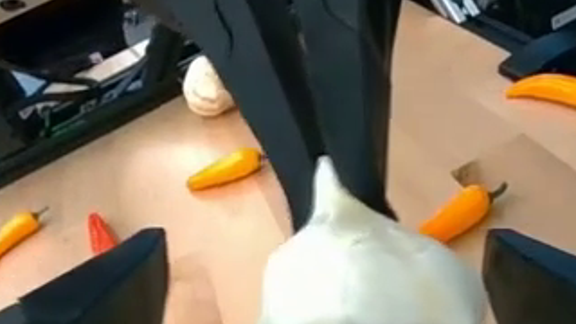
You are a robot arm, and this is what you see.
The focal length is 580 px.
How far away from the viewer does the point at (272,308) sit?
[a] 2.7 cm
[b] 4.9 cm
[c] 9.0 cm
[c]
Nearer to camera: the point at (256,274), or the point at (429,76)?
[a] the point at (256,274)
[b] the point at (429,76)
[a]
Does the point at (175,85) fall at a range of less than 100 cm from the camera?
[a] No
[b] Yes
[b]
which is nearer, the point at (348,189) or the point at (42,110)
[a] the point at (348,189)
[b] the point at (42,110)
[a]
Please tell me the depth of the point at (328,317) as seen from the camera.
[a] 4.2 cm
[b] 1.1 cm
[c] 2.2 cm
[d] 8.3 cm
[d]
